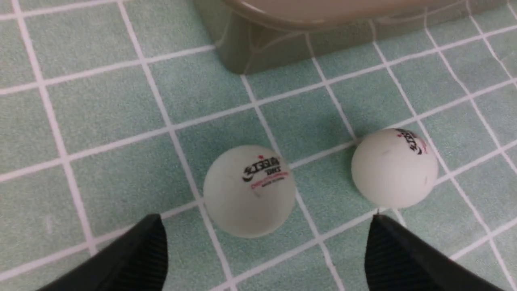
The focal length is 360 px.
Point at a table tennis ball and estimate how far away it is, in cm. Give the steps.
Position in the image: (250, 187)
Endpoints: (236, 147), (262, 235)
Size in the image = sqrt((262 - 236)^2 + (235 - 147)^2) = 92 px
Actual size: about 3.8 cm
Distance from the camera = focal length * actual size / size in the image = 360 * 3.8 / 92 = 14.9 cm
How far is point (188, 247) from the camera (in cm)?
16.3
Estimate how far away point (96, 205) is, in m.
0.160
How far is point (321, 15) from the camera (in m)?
0.114
